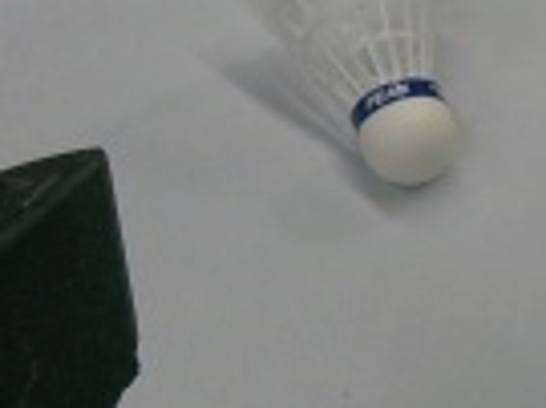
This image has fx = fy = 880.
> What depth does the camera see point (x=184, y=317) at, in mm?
222 mm
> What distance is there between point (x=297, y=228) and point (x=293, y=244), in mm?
5 mm
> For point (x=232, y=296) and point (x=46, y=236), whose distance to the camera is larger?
point (x=232, y=296)
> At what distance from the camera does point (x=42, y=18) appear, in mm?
318 mm
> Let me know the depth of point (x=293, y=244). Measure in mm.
232 mm
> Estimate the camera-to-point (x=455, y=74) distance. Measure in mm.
267 mm
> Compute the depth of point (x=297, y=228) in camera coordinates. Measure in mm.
235 mm
